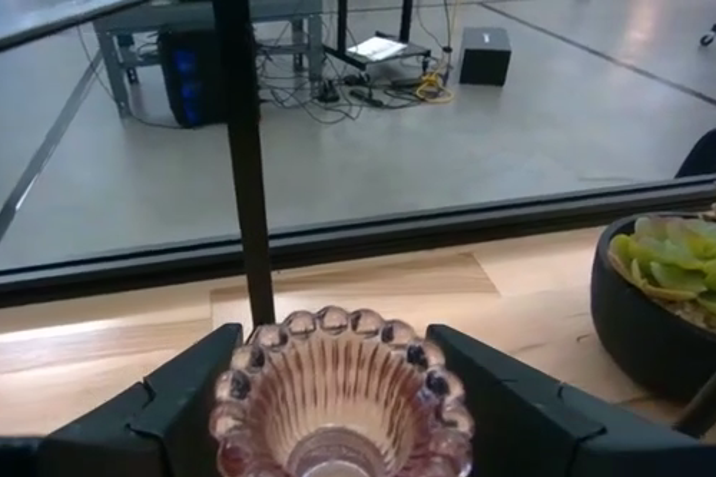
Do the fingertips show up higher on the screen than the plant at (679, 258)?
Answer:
No.
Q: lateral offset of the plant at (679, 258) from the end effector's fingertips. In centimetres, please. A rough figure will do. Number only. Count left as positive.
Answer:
-15
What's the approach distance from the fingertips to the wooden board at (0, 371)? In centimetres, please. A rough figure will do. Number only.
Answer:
12
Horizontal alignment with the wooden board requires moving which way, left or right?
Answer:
left
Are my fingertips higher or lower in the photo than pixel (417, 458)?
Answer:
Higher.
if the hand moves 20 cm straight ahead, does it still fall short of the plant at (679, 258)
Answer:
No.
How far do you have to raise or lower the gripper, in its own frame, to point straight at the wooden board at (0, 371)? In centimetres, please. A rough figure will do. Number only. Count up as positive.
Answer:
-9
